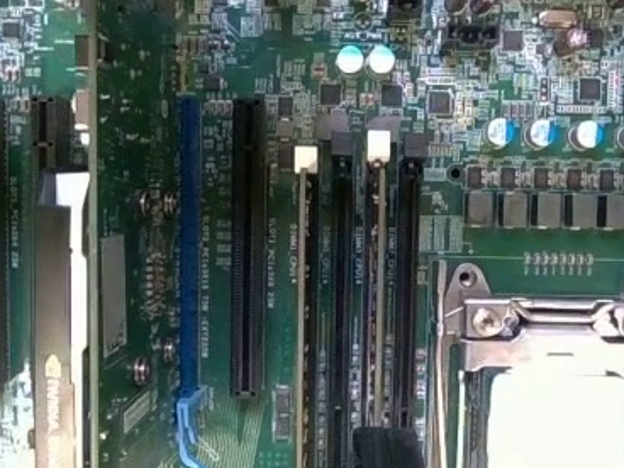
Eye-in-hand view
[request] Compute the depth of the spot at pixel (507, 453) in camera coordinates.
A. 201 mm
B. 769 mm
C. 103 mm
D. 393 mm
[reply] A
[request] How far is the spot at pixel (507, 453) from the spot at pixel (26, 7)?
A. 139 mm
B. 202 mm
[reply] B
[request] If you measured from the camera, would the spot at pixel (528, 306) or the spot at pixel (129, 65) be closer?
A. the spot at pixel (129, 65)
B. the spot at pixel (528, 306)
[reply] A
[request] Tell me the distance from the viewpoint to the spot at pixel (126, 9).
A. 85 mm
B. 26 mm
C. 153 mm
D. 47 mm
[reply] C
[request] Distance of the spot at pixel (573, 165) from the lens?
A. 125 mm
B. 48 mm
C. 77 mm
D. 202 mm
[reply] D
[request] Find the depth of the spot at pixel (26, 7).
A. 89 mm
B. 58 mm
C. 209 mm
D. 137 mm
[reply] C
